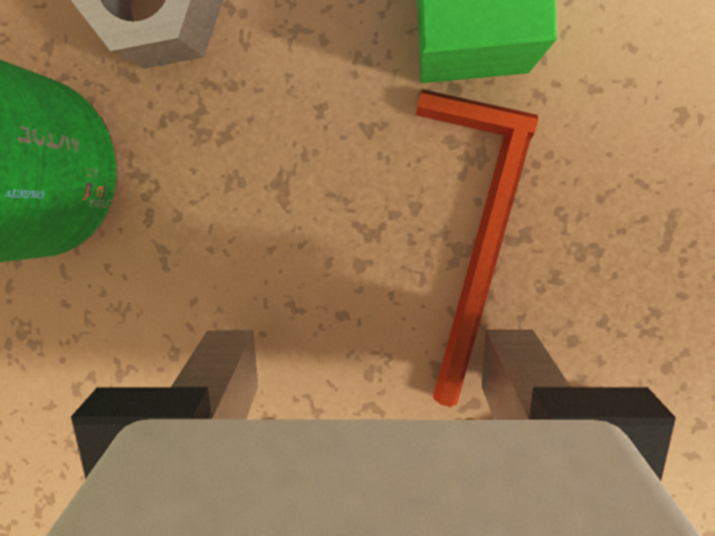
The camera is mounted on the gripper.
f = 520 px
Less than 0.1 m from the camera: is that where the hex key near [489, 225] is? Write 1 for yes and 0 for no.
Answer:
0
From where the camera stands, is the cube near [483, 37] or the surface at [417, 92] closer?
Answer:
the cube near [483, 37]
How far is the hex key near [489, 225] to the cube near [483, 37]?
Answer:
approximately 0.047 m
